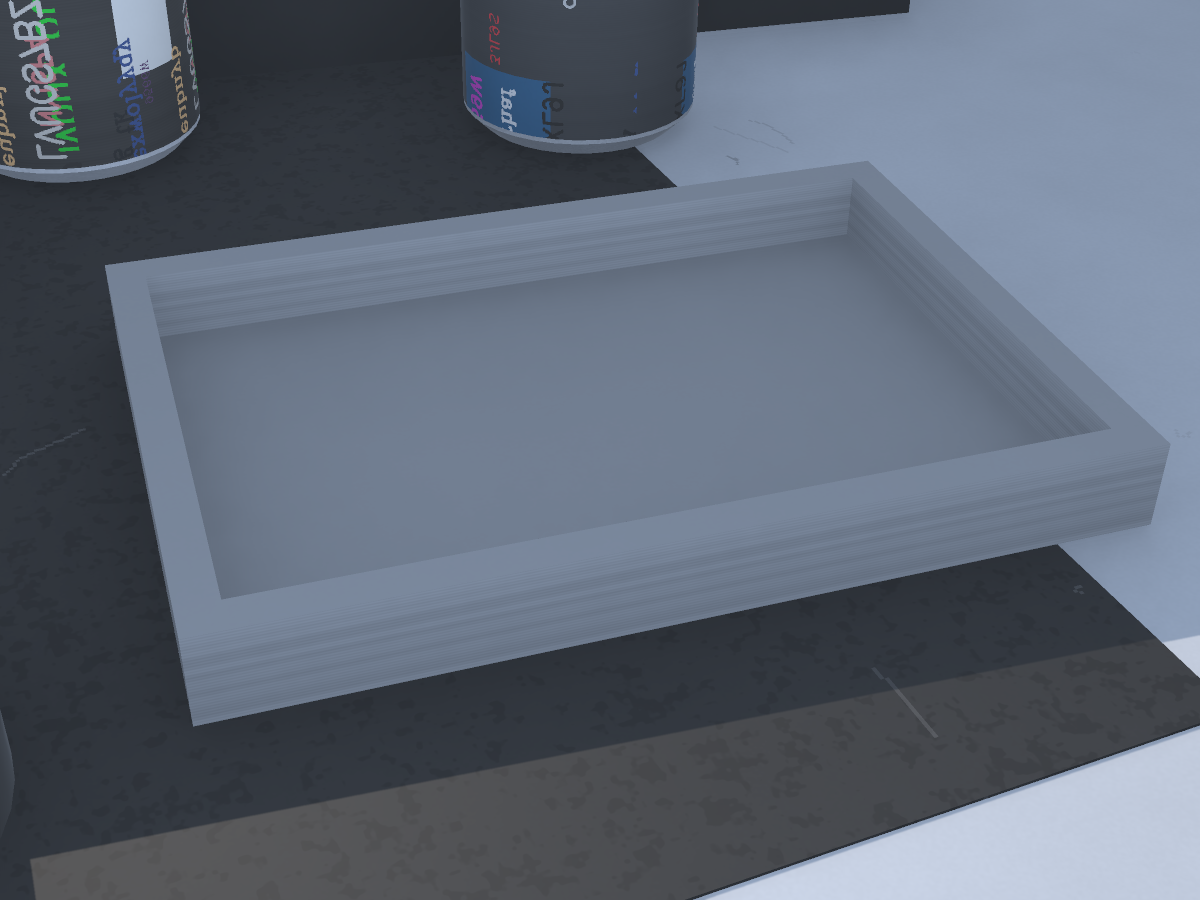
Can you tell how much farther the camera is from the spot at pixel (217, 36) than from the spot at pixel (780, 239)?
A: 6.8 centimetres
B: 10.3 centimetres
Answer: A
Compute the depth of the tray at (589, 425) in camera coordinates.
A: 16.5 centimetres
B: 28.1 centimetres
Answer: B
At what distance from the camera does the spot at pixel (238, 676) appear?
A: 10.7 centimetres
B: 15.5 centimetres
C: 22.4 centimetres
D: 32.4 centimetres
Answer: C
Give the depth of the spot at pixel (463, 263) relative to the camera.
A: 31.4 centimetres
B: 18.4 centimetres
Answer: A
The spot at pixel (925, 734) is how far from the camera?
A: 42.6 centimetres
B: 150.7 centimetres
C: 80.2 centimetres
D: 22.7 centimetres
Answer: D
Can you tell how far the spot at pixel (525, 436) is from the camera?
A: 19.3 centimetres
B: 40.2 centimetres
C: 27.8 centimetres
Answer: C
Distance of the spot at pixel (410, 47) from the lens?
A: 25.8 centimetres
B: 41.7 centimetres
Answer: B
